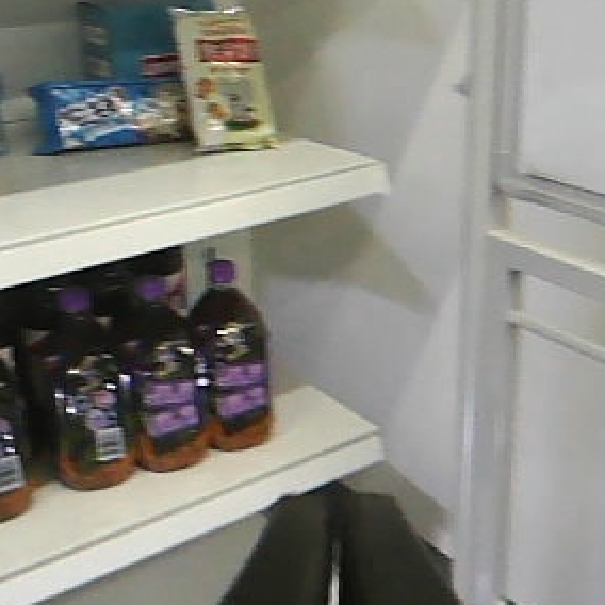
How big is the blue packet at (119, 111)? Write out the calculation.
Actual size ≈ 15.6 cm
Edge pixels: (39, 118), (183, 106)
Size in the image = √((183 − 39)² + (118 − 106)²) = 144 px
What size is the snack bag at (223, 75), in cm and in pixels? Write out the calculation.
Actual size ≈ 14.6 cm
Edge pixels: (212, 11), (237, 147)
Size in the image = √((237 − 212)² + (147 − 11)²) = 138 px
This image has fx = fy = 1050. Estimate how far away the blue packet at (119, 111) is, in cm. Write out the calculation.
Depth = focal length × actual size / size in the image = 1050 × 15.6 / 144 = 113.8 cm
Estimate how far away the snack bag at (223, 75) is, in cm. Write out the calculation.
Depth = focal length × actual size / size in the image = 1050 × 14.6 / 138 = 111.1 cm
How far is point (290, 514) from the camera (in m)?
0.111
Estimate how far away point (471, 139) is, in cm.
74.7
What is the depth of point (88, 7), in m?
1.173
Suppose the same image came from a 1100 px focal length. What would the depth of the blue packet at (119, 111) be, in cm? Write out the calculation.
Depth = focal length × actual size / size in the image = 1100 × 15.6 / 144 = 119.2 cm
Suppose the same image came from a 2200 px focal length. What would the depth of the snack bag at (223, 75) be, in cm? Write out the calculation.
Depth = focal length × actual size / size in the image = 2200 × 14.6 / 138 = 232.8 cm
